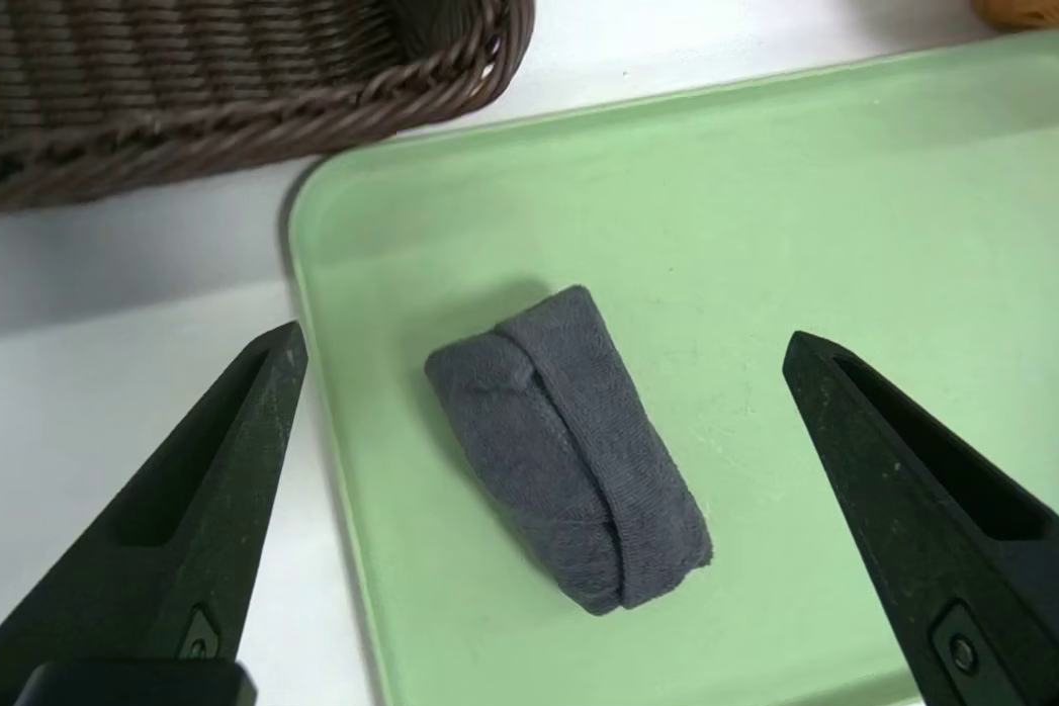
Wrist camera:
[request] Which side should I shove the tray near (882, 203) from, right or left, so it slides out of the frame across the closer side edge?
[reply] Left
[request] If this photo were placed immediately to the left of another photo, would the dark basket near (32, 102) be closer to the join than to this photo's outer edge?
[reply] No
